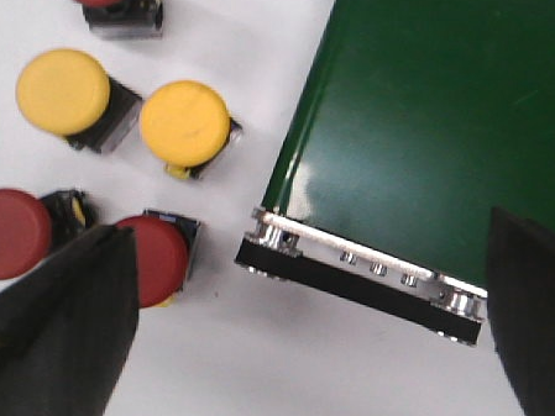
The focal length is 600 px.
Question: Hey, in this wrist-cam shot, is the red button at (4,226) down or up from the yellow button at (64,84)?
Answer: Down

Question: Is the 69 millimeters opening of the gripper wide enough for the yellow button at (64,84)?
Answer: Yes

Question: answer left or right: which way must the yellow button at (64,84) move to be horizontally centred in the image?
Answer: Right

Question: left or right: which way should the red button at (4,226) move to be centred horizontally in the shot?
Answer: Right

